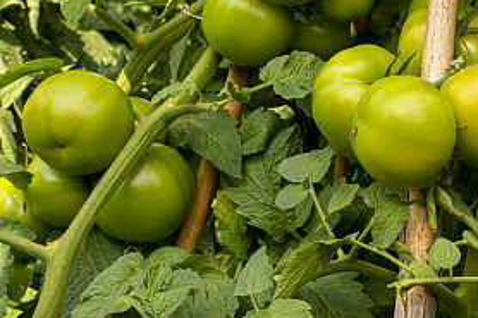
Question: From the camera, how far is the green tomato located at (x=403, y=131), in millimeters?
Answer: 925

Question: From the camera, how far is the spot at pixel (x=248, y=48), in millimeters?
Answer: 1088

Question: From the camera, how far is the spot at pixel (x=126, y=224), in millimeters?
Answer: 1058

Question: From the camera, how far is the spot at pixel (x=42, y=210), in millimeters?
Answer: 1079

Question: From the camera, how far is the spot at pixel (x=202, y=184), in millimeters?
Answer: 1103

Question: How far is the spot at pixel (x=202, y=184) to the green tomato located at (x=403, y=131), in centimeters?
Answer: 23.0

